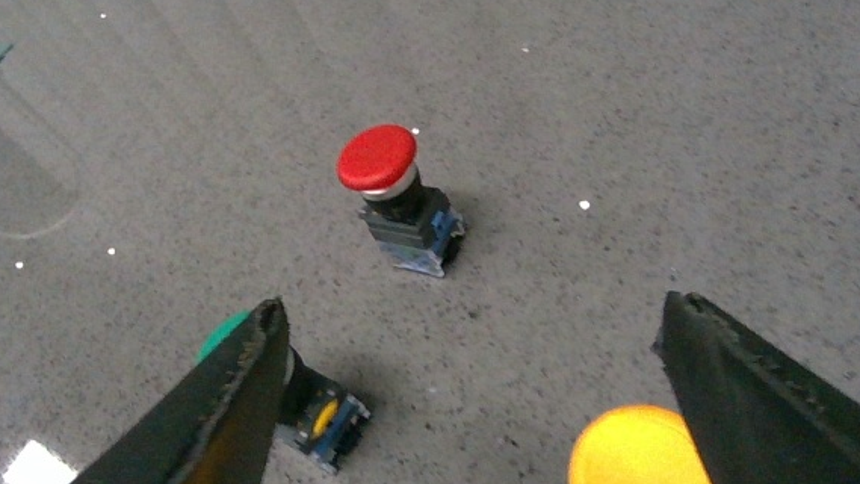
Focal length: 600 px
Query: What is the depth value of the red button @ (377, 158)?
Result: 26.3 cm
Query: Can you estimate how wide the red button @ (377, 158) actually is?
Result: 3.7 cm
